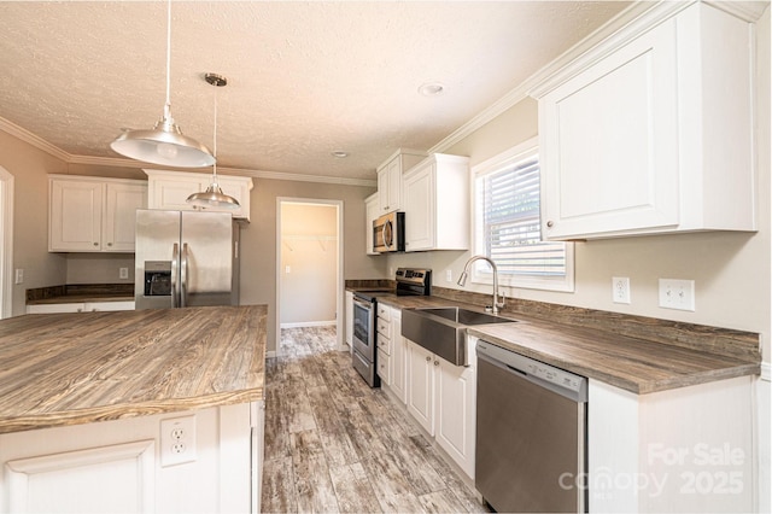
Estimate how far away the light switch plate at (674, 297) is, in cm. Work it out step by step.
Edges: (658, 295), (695, 295)
Physical size ≈ 15.4 cm
Size in the image = 695 − 658 = 37 px
Focal length ≈ 330 px
Distance from the camera = focal length × physical size ÷ size in the image = 330 × 15.4 ÷ 37 = 137.4 cm
